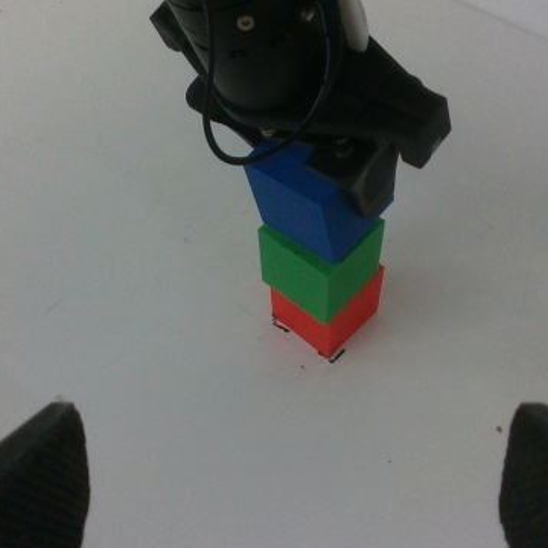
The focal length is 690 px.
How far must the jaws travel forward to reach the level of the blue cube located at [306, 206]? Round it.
21 cm.

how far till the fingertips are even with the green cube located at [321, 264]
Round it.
25 cm.

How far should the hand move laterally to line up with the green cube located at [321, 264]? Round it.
Right 3 cm.

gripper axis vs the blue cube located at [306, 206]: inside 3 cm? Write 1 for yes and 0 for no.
1

